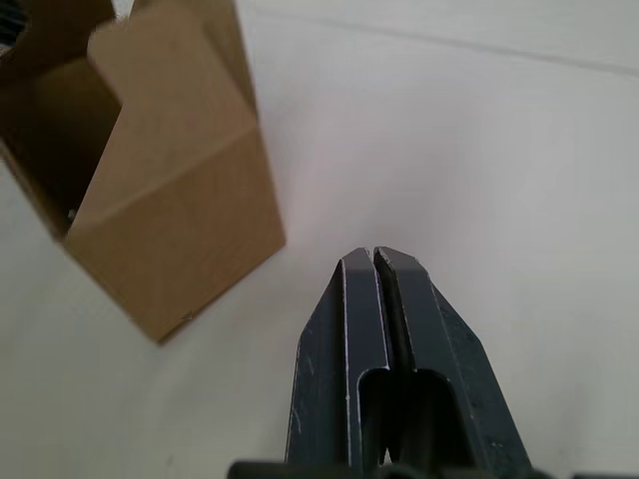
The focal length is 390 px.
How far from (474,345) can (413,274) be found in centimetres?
1.7

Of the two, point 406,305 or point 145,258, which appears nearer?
point 406,305

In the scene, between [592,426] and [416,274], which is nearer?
[416,274]

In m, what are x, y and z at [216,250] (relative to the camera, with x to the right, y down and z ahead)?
(-0.036, 0.004, 0.137)

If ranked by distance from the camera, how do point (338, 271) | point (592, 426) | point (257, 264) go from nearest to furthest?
1. point (338, 271)
2. point (592, 426)
3. point (257, 264)

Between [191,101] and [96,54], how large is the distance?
25mm

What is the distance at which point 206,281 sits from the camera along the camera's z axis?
142 millimetres

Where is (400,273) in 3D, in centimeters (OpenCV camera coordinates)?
(1.6, 0.7, 7.5)

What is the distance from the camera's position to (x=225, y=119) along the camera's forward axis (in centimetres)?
11.3

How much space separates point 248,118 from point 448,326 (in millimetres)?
83

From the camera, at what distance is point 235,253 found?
0.145 meters

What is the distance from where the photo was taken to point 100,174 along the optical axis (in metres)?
0.097

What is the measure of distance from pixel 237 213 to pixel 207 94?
1.54 inches

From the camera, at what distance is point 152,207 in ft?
0.346

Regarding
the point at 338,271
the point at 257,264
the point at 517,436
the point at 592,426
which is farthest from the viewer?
the point at 257,264

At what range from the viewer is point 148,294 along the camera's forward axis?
125 mm

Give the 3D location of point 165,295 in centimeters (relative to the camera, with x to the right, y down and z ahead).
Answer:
(-5.1, 1.9, 13.1)

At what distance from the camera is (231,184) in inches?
4.79

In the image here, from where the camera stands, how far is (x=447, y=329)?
6.5 centimetres

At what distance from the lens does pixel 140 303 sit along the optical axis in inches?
4.91

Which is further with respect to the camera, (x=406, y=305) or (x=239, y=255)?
(x=239, y=255)

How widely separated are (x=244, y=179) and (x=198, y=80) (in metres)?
0.031
